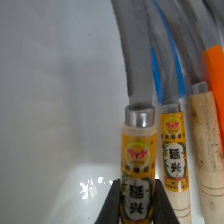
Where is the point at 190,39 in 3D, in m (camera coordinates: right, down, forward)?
(0.067, -0.058, 0.097)

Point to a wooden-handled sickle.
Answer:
(137,147)

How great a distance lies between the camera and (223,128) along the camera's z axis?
0.090m

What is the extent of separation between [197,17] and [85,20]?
0.096 m

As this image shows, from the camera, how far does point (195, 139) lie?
0.340ft

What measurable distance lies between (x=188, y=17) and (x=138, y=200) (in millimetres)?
133

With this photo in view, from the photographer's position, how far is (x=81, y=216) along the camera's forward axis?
13.8cm

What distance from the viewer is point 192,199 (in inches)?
4.74

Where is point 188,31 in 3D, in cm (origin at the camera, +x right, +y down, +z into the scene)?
(6.4, -6.3, 9.7)

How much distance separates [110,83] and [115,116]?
0.097 feet

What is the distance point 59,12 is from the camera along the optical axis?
121 mm

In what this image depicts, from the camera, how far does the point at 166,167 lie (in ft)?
0.337

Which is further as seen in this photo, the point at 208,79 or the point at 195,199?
the point at 195,199

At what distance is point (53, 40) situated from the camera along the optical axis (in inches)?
4.89

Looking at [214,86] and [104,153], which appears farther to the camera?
[104,153]

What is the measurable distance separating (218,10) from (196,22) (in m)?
0.022

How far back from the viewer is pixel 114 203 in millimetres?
67
